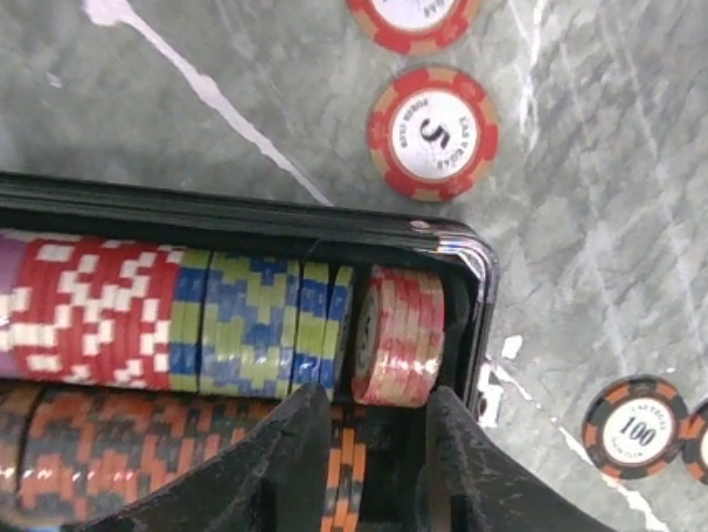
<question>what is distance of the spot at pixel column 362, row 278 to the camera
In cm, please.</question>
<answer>The spot at pixel column 362, row 278 appears at a camera distance of 20.2 cm.</answer>
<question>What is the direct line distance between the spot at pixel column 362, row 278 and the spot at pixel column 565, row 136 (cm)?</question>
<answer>From the spot at pixel column 362, row 278 to the spot at pixel column 565, row 136 it is 8.1 cm.</answer>
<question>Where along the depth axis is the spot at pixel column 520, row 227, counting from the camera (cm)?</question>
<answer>From the lens, the spot at pixel column 520, row 227 is about 23.0 cm away.</answer>
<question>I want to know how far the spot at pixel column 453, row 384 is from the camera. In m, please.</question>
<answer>From the lens, the spot at pixel column 453, row 384 is about 0.203 m away.</answer>
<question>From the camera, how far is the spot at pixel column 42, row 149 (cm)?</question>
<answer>In this image, the depth of the spot at pixel column 42, row 149 is roughly 21.6 cm.</answer>
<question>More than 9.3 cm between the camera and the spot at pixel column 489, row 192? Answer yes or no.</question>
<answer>Yes.</answer>
